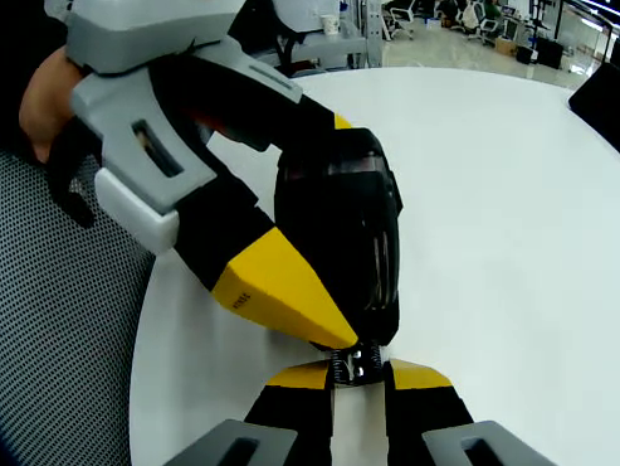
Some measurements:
Comparing how far the spot at 484,239 and the spot at 355,187 are from the camera, the nearer is the spot at 355,187.
The Euclidean distance from the spot at 137,215 to the spot at 532,76 measures 409.2 cm.
Between the spot at 486,199 and the spot at 390,14, the one more in the foreground is the spot at 486,199.
The estimated distance from the spot at 355,187 to the spot at 484,239 is 11.9 cm.
From the viewpoint of this photo, the spot at 532,76 is 211.0 cm away.
The straight-line distance between the spot at 184,142 and the spot at 486,199 is 19.4 cm.
